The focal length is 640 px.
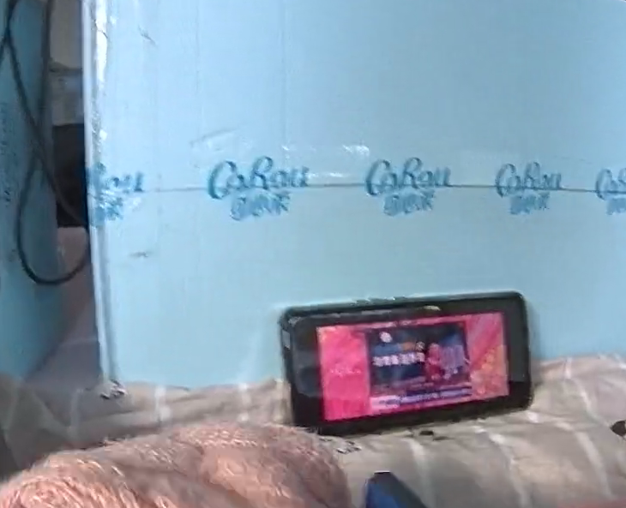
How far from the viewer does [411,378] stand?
355mm

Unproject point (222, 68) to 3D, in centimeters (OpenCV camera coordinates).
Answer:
(-4.4, -9.4, 31.1)

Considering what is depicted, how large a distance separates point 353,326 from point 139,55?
183mm

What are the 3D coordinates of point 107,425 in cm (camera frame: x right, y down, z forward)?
(-10.0, 8.3, 29.2)

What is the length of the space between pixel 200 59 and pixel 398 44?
0.109 metres

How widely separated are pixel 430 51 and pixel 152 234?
0.183 metres

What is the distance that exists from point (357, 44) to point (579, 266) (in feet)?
0.694

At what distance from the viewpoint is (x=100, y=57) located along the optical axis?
0.291 meters

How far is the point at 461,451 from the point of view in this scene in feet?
0.970

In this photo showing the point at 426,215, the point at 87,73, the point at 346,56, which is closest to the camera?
the point at 87,73

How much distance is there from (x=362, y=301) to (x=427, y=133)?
0.335 feet

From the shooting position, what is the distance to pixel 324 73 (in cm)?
32.9

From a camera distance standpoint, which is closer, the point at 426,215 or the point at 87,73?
the point at 87,73

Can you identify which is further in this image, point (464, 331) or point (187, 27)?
point (464, 331)

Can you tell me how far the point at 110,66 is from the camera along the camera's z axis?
0.964 feet

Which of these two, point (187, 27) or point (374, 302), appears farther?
point (374, 302)

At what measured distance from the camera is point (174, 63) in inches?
11.95

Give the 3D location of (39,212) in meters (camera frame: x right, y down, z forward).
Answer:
(-0.190, -0.033, 0.421)

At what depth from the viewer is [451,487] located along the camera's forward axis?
27.3 cm

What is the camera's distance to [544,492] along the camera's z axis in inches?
10.70

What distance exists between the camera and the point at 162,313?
326mm

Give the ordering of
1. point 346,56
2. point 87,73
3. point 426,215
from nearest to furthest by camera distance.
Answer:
point 87,73 → point 346,56 → point 426,215

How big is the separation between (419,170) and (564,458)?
0.569 feet
